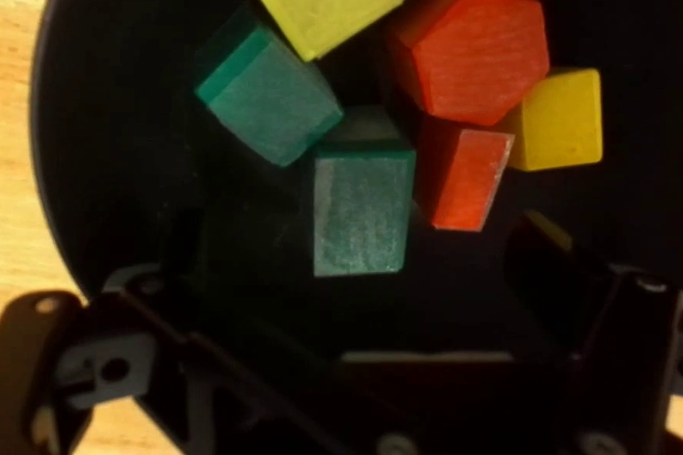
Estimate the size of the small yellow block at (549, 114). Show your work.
Physical size ~ 2.6 cm
Edges: (545, 78), (556, 168)
Size in the image = sqrt((556 - 545)**2 + (168 - 78)**2) = 91 px
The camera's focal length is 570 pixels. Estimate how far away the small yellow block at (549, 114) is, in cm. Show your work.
Distance = focal length * physical size / size in the image = 570 * 2.6 / 91 = 16.3 cm
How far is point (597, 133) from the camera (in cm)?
15.9
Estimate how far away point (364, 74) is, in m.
0.18
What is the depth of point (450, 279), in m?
0.19
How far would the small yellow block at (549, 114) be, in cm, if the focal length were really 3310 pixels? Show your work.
Distance = focal length * physical size / size in the image = 3310 * 2.6 / 91 = 94.6 cm
